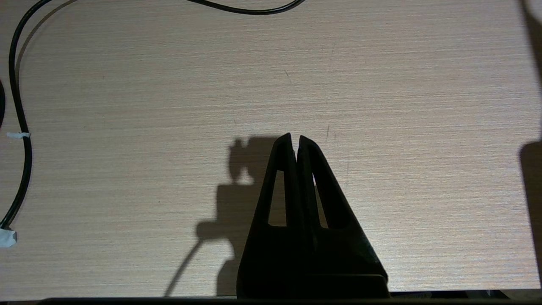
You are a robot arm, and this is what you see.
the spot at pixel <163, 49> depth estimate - 15.1 in.
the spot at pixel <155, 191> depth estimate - 12.9 in.
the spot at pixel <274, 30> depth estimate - 14.9 in.
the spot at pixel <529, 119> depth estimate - 13.0 in.
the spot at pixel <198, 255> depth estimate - 11.4 in.
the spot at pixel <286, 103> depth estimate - 14.0 in.
